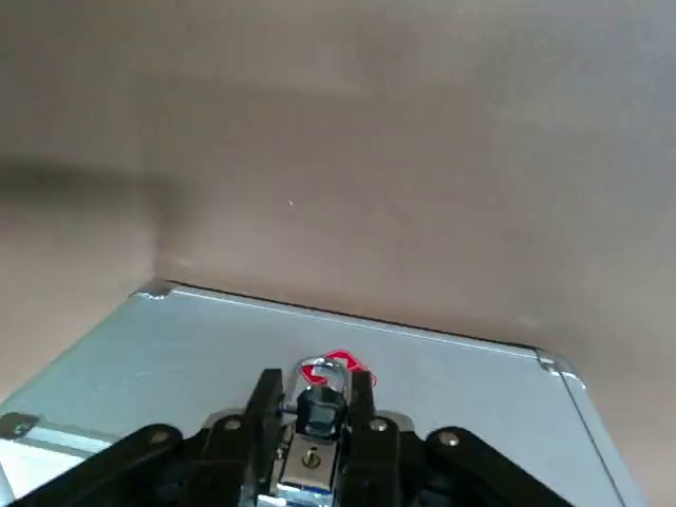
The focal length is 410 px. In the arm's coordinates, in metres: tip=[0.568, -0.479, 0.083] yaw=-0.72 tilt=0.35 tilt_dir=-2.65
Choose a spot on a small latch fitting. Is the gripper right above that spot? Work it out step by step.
Small latch fitting: at (320, 401)
Spot straight below the gripper: (318, 392)
Offset right in the image ≈ 0.005 m
Offset up in the image ≈ 0.014 m (measured in the arm's xy plane; from this camera angle, the point appears below the landing spot)
Image right, in the arm's axes = (cos(yaw), sin(yaw)) = (cos(-0.72), sin(-0.72)) = (0.752, -0.659)
Image up, in the arm's axes = (-sin(yaw), cos(yaw)) = (0.659, 0.752)
Move = offset right · image right + offset up · image up = 0.005 · (0.752, -0.659) + 0.014 · (0.659, 0.752) = (0.013, 0.007) m
Target = tip + move = (0.568, -0.479) + (0.013, 0.007) = (0.581, -0.472) m
Distance to move = √(0.013² + 0.007²) = 0.015 m
Lined up (within 0.02 m)? 0.015 < 0.02, so yes
